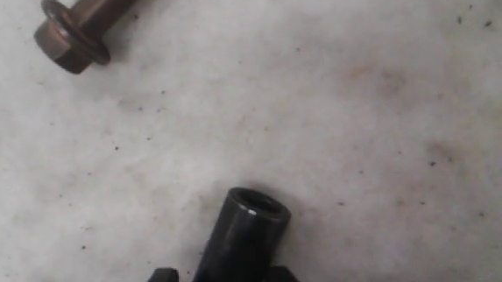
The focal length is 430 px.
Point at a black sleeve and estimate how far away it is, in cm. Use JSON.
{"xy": [239, 255], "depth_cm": 10.8}
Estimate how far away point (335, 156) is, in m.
0.113
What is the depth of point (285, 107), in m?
0.112
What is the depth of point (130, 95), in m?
0.118
